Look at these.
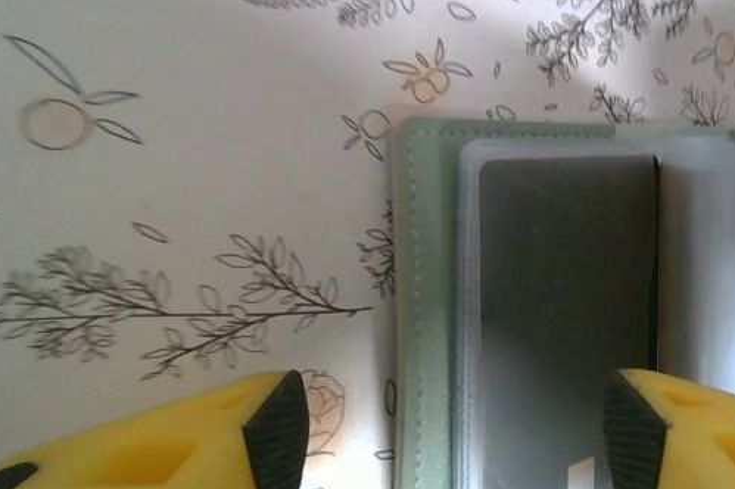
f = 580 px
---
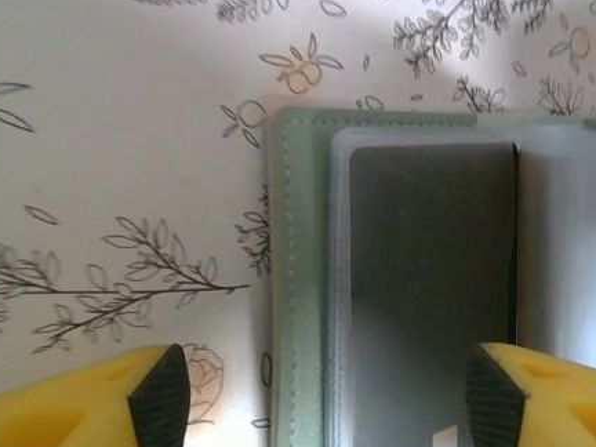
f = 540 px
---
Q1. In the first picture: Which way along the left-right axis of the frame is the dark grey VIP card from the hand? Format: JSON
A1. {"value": "right"}

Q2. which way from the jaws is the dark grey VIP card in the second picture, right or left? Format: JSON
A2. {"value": "right"}

